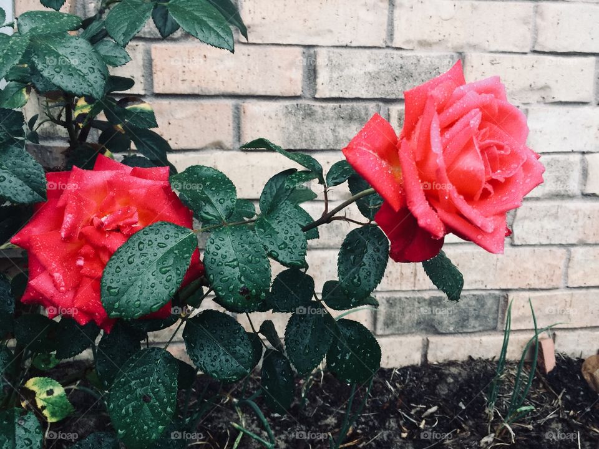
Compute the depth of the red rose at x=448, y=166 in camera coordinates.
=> 0.375 m
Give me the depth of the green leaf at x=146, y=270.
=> 0.380 m
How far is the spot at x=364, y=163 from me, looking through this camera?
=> 0.377 m
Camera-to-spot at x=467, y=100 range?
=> 0.389 m
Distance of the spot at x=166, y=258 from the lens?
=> 0.388 m
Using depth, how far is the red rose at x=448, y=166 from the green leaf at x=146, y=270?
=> 0.182 m
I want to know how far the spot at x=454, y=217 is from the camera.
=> 0.370 m
